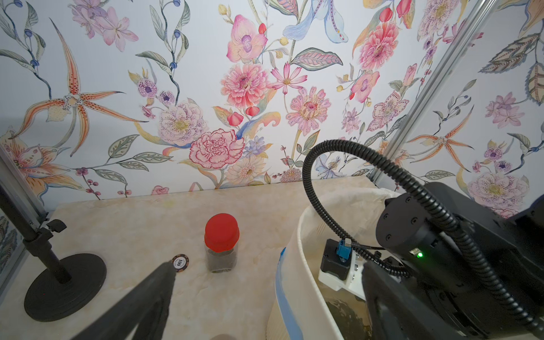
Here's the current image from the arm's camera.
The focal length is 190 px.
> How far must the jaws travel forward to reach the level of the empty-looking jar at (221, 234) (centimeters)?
About 22 cm.
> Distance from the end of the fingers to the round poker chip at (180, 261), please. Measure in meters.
About 0.44 m.
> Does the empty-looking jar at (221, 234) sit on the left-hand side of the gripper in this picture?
Yes.
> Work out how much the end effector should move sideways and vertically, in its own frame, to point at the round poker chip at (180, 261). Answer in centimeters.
Left: 21 cm; down: 30 cm.
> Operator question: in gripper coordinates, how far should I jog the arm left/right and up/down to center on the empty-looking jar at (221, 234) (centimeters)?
Left: 9 cm; down: 20 cm.
